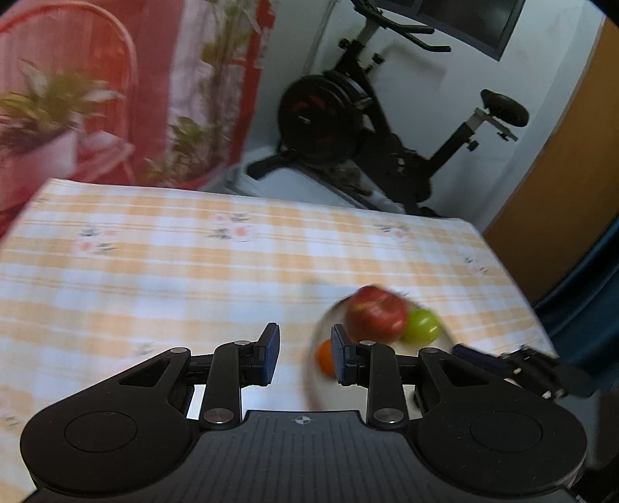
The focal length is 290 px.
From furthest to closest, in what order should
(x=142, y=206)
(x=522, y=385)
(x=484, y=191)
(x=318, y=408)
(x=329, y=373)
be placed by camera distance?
(x=484, y=191)
(x=142, y=206)
(x=329, y=373)
(x=318, y=408)
(x=522, y=385)

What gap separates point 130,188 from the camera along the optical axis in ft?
1.252

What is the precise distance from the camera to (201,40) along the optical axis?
0.504 meters

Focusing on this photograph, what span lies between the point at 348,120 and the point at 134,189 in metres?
1.019

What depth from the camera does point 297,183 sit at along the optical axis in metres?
1.413

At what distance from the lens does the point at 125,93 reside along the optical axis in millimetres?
424

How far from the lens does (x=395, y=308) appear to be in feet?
0.904

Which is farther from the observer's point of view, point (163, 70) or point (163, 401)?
point (163, 70)

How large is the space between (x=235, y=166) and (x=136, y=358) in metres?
0.911

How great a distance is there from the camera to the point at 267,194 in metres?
1.290

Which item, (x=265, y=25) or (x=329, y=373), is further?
(x=265, y=25)

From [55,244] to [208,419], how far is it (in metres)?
0.371

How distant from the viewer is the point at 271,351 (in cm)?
11.3

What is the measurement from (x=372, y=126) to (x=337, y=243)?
0.959m

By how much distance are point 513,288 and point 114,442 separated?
2.076 feet

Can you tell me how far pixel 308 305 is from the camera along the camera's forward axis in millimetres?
328

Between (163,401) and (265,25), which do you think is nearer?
(163,401)

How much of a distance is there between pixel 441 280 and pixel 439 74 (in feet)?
3.824

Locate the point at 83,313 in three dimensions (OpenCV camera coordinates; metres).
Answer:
(-0.230, 0.054, 0.234)

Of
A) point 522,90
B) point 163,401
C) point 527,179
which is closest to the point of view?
point 163,401

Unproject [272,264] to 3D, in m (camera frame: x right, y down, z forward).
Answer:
(-0.038, 0.004, 0.354)

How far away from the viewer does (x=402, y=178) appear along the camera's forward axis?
1.148 meters

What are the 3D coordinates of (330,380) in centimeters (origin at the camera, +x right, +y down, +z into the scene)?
(2.7, 11.5, 26.3)
